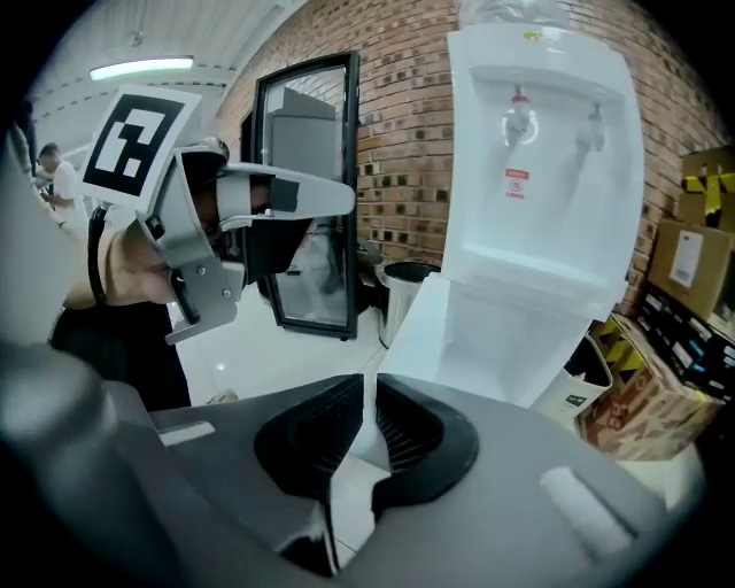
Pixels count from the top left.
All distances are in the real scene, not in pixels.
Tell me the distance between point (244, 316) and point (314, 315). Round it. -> 49 cm.
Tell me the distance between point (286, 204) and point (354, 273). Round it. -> 48 cm.
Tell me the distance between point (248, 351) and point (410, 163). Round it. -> 103 cm.
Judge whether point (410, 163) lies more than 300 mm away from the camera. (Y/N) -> Y.
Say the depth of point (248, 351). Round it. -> 64 cm.
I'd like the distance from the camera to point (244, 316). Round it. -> 85 cm.
